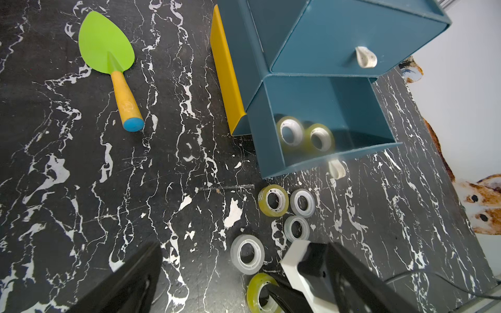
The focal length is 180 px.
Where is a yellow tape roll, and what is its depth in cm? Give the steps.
Pixel: (275, 189)
Endpoints: (257, 200), (288, 200)
Span in the image = 288 - 257 = 31 px
Actual span ≈ 5.2 cm
Depth = focal length × actual span / span in the image = 180 × 5.2 / 31 = 30.2 cm
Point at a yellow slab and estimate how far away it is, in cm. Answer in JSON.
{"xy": [232, 99], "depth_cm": 26.6}
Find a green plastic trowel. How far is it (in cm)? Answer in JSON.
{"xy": [107, 51], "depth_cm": 28.2}
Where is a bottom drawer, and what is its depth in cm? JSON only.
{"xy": [336, 102], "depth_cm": 30.6}
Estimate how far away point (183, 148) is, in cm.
27.9
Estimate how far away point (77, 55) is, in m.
0.271
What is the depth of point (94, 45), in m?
0.276
